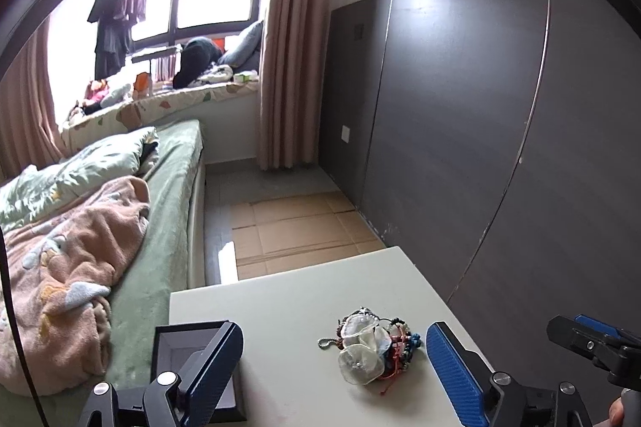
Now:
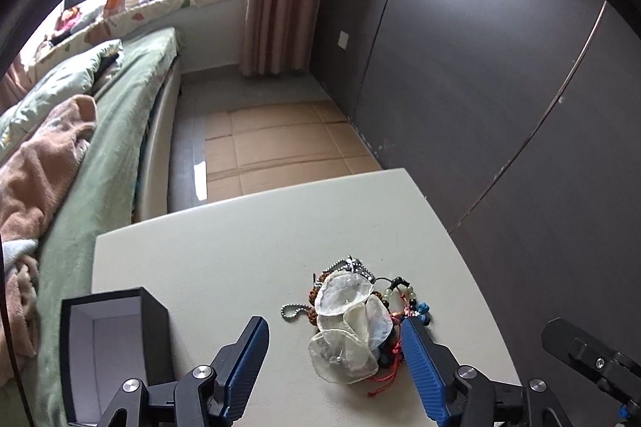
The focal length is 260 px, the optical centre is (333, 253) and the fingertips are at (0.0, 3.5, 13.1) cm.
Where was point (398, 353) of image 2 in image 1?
[397, 360]
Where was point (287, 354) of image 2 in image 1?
[323, 369]
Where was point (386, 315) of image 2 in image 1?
[387, 336]
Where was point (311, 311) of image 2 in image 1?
[339, 342]
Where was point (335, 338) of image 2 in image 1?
[355, 350]
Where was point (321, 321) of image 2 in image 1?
[345, 343]
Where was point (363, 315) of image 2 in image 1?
[372, 337]
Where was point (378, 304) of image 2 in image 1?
[382, 330]
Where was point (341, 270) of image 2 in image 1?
[357, 314]
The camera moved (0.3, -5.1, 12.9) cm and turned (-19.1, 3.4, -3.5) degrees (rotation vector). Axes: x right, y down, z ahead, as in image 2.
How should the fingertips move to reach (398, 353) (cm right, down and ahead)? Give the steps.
Match in image 1: (397, 360)
Lens distortion: too large to triangulate
Depth: about 19.5 cm
Right of the camera: about 5.3 cm
Down from the camera: about 8.1 cm
Offset = (right, down, depth) - fingertips = (5.3, 8.1, 19.5) - (0.0, 3.5, 13.1) = (5.3, 4.6, 6.4) cm
Between the fingers? no
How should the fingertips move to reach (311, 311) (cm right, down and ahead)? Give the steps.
Match in image 1: (339, 342)
Lens distortion: too large to triangulate
Depth: about 22.4 cm
Right of the camera = (x - centre x) * depth / focal length = (311 - 333) * 22.4 / 260 = -1.9 cm
Down from the camera = (y - centre y) * depth / focal length = (311 - 253) * 22.4 / 260 = 5.0 cm
Offset = (right, down, depth) - fingertips = (-1.9, 5.0, 22.4) - (0.0, 3.5, 13.1) = (-1.9, 1.5, 9.3) cm
Between the fingers? no
